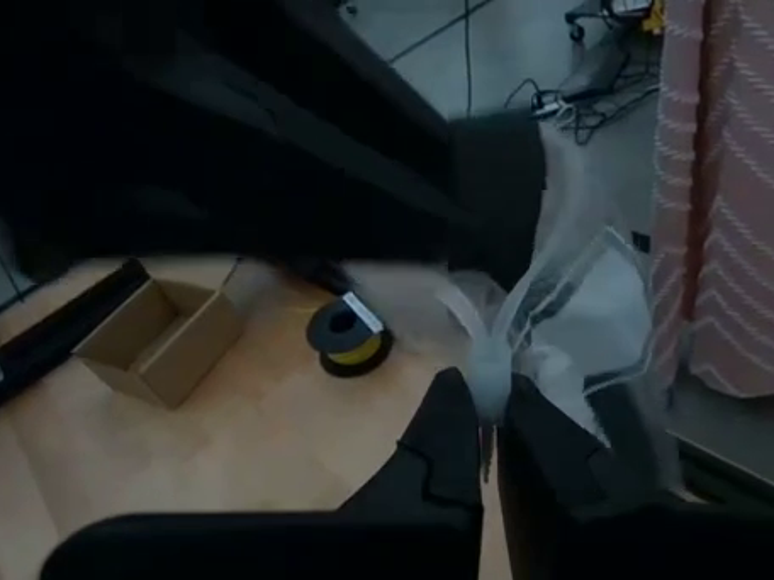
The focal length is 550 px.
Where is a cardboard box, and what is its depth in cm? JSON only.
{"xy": [167, 355], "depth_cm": 47.1}
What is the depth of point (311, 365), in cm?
48.6
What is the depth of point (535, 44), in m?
2.795
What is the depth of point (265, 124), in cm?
8.9
